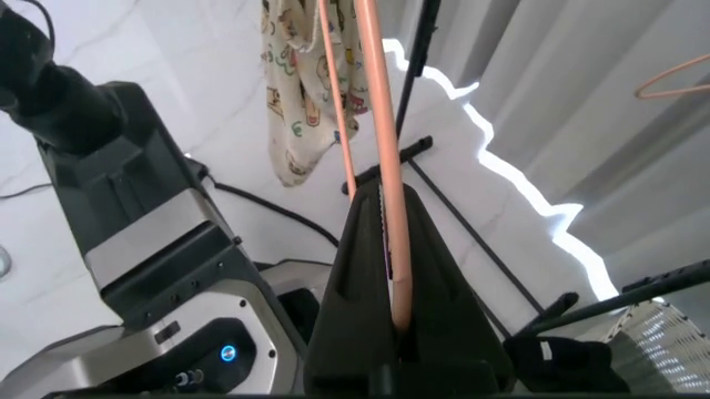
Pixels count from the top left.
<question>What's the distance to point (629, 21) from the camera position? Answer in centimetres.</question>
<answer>86.1</answer>
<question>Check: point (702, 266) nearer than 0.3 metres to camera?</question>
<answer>no</answer>
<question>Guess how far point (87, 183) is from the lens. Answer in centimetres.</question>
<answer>42.2</answer>
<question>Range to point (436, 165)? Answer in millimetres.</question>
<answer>1349</answer>
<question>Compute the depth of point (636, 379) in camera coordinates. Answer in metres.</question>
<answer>0.838</answer>
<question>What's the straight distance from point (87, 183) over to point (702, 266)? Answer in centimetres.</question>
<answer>88.3</answer>
